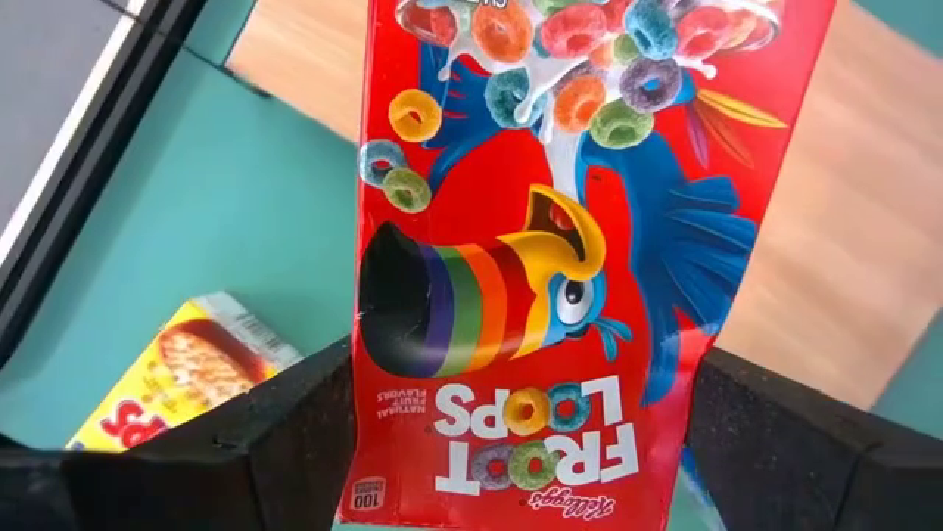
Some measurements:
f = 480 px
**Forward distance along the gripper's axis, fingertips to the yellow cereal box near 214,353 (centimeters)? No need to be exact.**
Approx. 13 centimeters.

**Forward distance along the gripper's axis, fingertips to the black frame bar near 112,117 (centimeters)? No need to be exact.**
Approx. 19 centimeters.

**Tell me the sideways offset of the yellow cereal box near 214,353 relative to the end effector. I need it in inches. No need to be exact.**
Left 6 inches.

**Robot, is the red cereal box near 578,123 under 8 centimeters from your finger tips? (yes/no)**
Yes.

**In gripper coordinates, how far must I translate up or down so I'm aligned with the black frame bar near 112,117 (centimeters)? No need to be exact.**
Up 5 centimeters.

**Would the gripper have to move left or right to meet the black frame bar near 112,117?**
Left.

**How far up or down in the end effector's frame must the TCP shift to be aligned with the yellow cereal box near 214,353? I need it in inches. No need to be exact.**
Down 3 inches.

